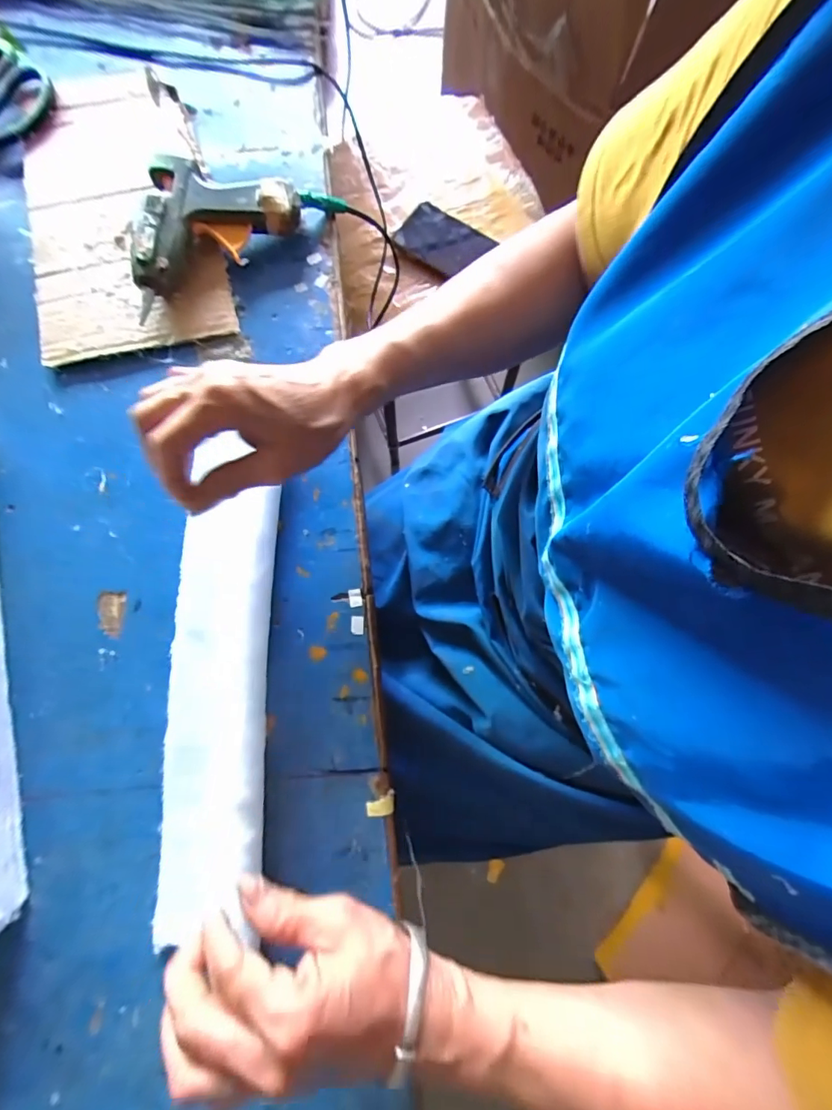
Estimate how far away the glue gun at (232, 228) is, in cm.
36.7
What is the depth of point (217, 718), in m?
0.28
